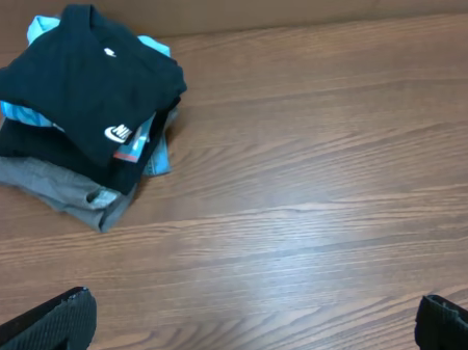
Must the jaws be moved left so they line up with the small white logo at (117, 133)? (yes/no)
Yes
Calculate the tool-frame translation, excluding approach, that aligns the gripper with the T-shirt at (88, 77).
Left 20.4 centimeters, up 1.4 centimeters
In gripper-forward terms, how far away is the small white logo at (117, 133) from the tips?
32.9 centimeters
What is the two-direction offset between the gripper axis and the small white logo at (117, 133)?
Left 17.4 centimeters, down 5.0 centimeters
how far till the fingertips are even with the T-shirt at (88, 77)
35.1 centimeters
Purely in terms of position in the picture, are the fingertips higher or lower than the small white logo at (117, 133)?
Lower
